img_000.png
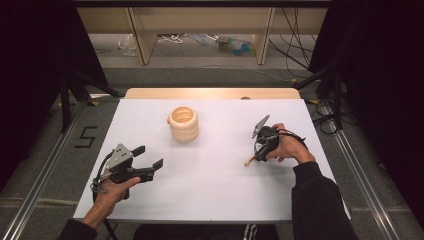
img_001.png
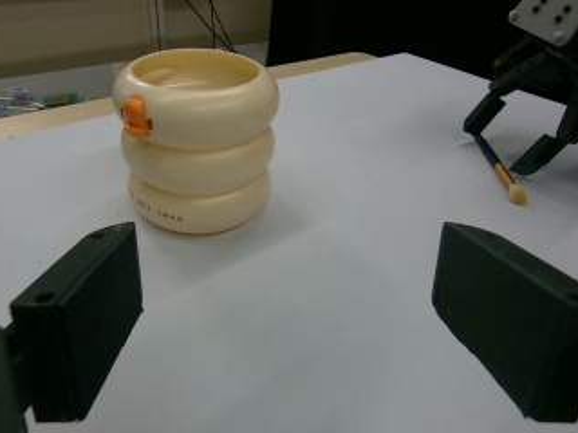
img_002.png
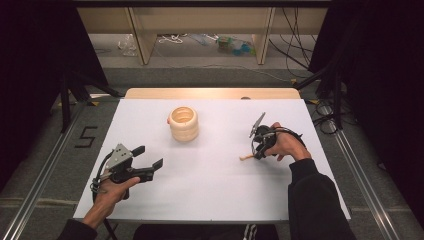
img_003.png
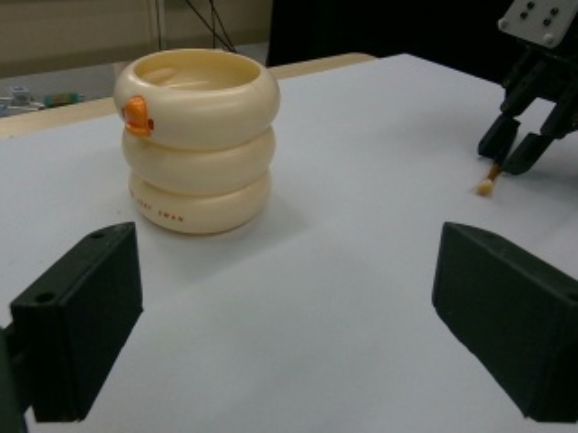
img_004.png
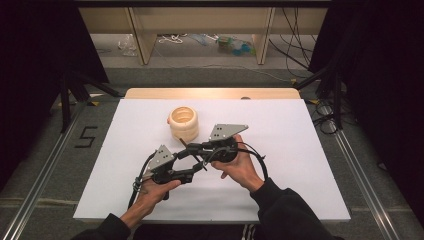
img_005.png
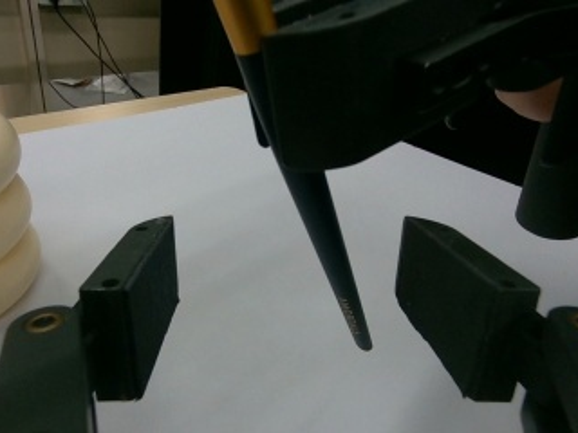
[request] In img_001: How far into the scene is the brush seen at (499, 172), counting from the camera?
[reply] 36.9 centimetres
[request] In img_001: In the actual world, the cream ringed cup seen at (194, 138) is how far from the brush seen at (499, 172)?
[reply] 28.7 centimetres
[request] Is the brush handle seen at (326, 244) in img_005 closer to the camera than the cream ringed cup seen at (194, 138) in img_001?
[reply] yes
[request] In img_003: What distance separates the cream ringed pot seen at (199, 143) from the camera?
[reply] 21.7 centimetres
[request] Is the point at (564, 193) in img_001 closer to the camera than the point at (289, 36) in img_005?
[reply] no
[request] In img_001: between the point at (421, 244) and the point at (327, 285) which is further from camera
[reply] the point at (421, 244)
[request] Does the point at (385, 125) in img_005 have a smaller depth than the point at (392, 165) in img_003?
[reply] yes
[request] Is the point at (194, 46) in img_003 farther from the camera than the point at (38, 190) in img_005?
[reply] yes
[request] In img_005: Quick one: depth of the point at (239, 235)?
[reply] 29.9 centimetres
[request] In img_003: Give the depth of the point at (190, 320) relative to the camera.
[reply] 21.1 centimetres
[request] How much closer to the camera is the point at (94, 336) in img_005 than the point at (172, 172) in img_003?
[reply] 15.9 centimetres
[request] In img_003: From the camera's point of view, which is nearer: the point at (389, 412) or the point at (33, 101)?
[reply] the point at (389, 412)
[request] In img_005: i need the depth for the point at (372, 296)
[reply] 27.1 centimetres
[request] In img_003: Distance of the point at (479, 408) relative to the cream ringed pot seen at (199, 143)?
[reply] 19.5 centimetres
